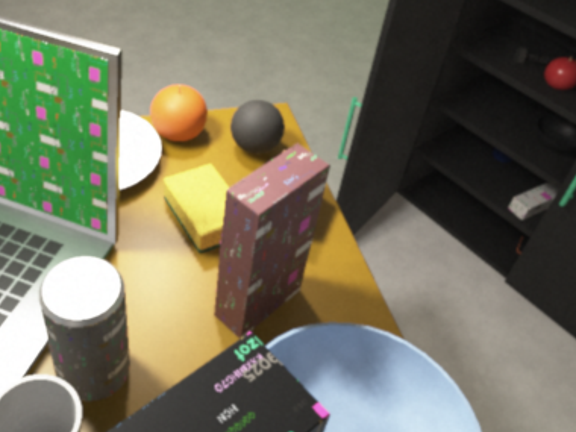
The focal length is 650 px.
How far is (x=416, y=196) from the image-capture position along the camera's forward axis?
1.914 metres

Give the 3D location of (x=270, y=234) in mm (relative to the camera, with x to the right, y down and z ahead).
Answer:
(-15, 15, 532)

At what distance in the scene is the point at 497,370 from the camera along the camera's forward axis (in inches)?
61.88

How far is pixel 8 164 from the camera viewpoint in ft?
2.095

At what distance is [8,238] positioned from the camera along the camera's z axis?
0.646 m

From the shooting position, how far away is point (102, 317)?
1.563 ft

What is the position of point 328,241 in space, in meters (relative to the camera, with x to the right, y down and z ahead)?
(0.043, 0.028, 0.721)

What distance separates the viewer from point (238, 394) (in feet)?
0.908

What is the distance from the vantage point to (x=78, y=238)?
65.9 centimetres

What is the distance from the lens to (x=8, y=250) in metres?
0.634

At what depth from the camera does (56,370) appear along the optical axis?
534 millimetres
